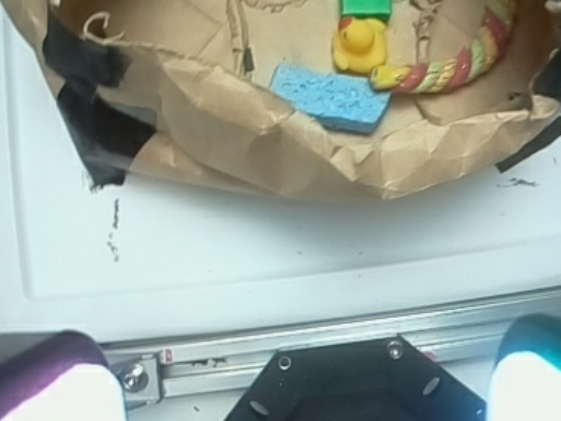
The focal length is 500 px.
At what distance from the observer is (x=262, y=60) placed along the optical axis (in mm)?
297

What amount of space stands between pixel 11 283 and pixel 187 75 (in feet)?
0.614

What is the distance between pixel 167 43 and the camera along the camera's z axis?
300mm

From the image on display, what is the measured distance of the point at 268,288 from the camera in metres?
0.292

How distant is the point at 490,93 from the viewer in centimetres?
28.8

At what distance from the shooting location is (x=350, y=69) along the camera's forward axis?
0.949 ft

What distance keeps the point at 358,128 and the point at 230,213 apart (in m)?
0.089

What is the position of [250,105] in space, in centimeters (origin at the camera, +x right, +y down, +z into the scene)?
(-1.2, -4.1, 19.4)

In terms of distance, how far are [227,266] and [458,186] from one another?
143mm

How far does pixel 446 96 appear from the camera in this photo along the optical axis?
0.946 feet

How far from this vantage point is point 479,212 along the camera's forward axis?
0.949 ft

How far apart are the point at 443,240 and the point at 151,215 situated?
0.561 feet

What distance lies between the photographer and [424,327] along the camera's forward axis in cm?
28.8

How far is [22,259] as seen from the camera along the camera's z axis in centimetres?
29.8

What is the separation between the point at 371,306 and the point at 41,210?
7.98 inches

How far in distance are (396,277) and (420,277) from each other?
0.014m

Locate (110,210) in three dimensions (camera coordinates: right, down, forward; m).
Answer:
(-0.101, 0.000, 0.298)

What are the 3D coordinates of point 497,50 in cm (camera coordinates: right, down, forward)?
(12.6, -9.2, 28.0)
